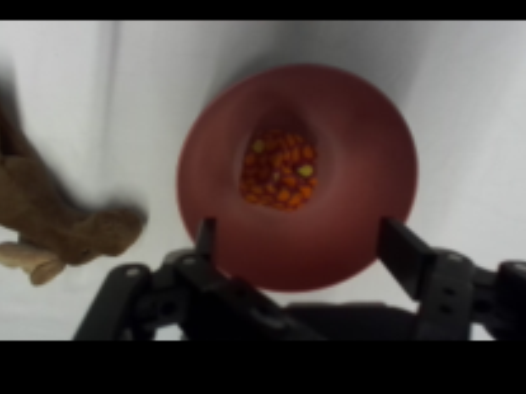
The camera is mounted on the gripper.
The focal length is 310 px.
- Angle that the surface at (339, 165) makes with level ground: 23°
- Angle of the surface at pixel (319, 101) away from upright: 36°
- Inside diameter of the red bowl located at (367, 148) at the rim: 6.4 inches
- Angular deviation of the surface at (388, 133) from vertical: 27°
